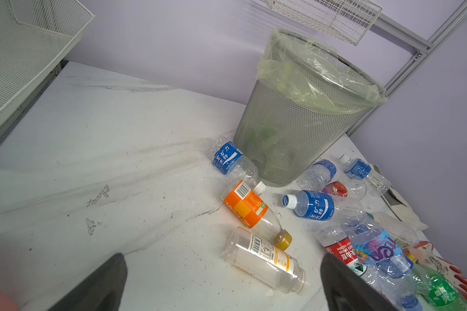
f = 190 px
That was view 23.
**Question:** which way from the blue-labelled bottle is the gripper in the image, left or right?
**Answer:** Left.

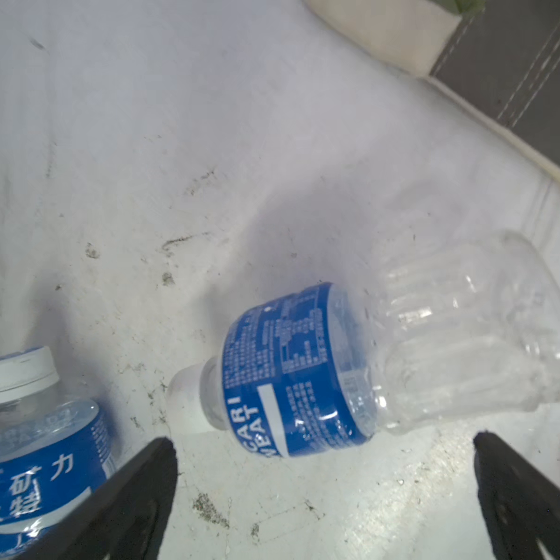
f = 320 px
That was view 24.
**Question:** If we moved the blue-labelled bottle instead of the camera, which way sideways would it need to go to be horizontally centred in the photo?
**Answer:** Right.

